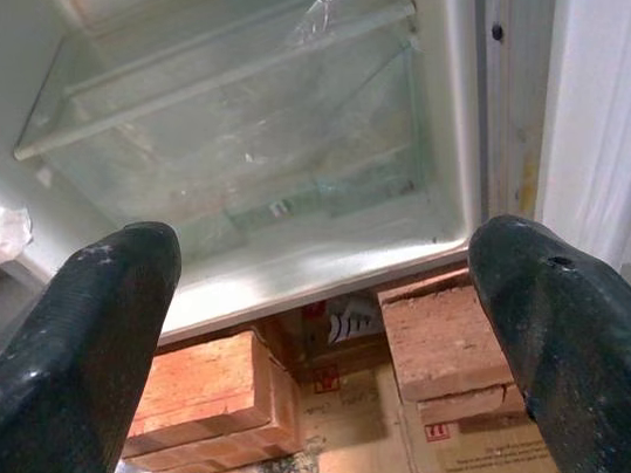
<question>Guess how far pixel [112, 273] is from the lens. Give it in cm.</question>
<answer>6.9 cm.</answer>
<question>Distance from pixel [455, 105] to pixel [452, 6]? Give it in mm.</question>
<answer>82 mm.</answer>
